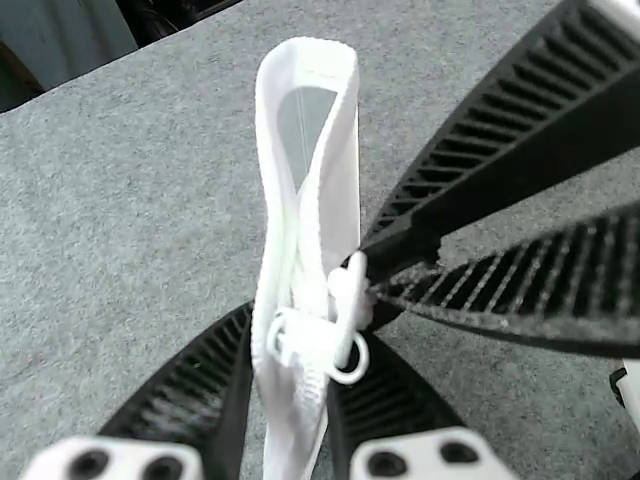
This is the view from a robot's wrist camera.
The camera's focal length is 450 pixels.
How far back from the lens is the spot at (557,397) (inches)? The depth of the spot at (557,397) is 11.0 inches.
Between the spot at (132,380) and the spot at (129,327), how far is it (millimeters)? From the spot at (129,327) to the spot at (132,380) it is 39 millimeters.
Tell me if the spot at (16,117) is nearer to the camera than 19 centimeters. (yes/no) No
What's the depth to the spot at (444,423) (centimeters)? The spot at (444,423) has a depth from the camera of 8.1 centimeters.
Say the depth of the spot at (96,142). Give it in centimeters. The estimated depth of the spot at (96,142) from the camera is 42.7 centimeters.
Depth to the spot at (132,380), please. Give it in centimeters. The depth of the spot at (132,380) is 31.7 centimeters.
